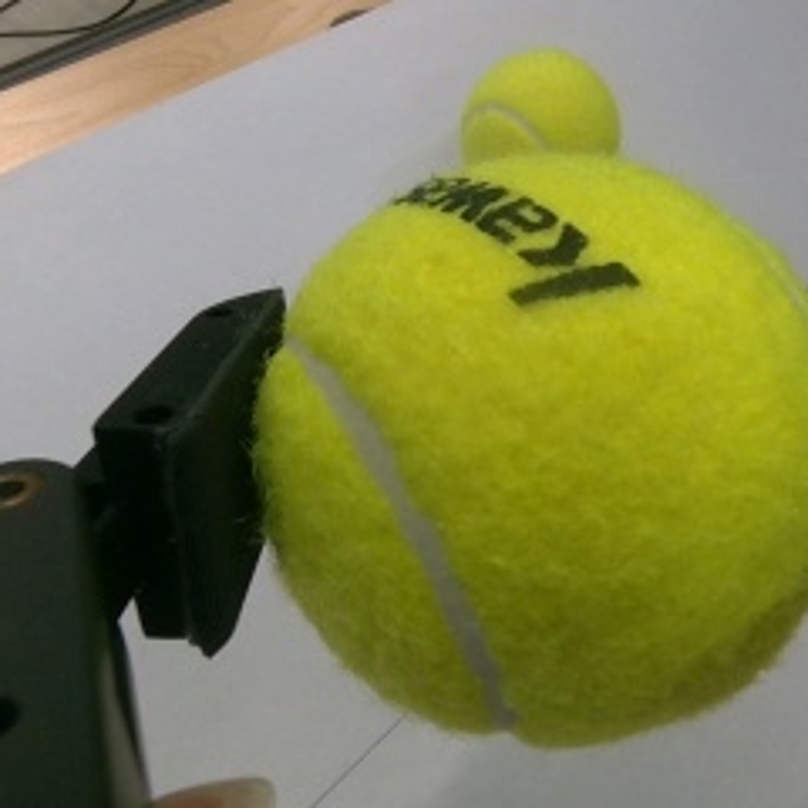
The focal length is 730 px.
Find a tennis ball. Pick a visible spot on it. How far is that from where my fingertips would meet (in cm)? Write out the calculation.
Where the fingertips would meet: pixel (520, 372), depth ~ 10.8 cm
Tennis ball: pixel (540, 109), depth ~ 27.5 cm
Ahead = object depth - fingertip depth = 27.5 - 10.8 = 16.7 cm
Right of the fingertips ~ 1.5 cm
Down from the fingertips ~ -10.6 cm
Straight-line distance = sqrt(ahead**2 + right**2 + down**2) = sqrt(16.7**2 + 1.5**2 + (-10.6)**2) = 19.8 cm
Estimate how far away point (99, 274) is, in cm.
29.7
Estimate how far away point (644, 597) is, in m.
0.068
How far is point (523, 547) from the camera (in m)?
0.068
